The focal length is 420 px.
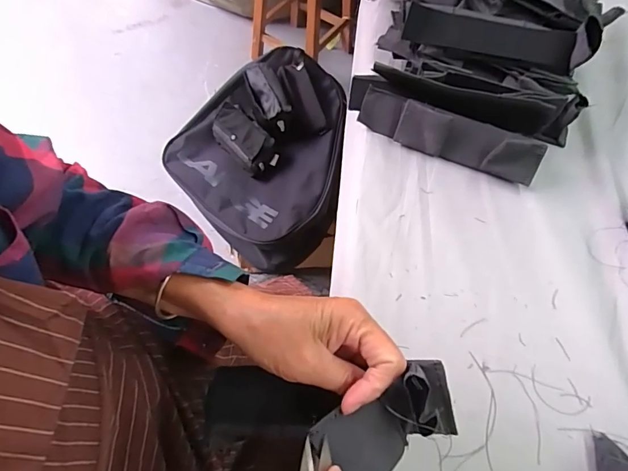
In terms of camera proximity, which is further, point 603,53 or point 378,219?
point 603,53

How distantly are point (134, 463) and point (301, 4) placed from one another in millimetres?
1576

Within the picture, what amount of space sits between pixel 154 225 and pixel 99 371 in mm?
121

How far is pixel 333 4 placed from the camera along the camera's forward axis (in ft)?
4.75

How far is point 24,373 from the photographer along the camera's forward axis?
7.92 inches

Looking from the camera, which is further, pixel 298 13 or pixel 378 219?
pixel 298 13

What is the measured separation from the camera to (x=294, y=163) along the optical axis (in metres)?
0.89

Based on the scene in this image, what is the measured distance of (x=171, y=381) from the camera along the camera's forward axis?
0.39 metres

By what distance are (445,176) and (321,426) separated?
30.6cm

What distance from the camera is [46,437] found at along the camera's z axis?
0.679ft

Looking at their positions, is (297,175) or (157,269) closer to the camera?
(157,269)

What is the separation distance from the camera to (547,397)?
355mm

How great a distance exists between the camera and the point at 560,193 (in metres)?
0.44

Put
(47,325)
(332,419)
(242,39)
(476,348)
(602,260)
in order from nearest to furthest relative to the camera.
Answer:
(47,325), (332,419), (476,348), (602,260), (242,39)

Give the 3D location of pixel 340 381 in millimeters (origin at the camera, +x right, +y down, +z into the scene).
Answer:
(16, 89, 257)

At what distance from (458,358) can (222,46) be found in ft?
5.16

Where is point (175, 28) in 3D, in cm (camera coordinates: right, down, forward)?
(-57.9, -86.7, 176.8)

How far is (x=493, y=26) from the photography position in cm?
45.4

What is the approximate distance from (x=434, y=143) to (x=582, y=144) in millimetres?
179

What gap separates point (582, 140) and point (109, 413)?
545 millimetres

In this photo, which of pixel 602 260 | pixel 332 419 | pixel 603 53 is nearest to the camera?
pixel 332 419

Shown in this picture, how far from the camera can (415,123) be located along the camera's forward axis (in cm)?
44.7

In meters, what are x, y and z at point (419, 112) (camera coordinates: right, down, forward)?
(0.111, -0.130, 0.444)
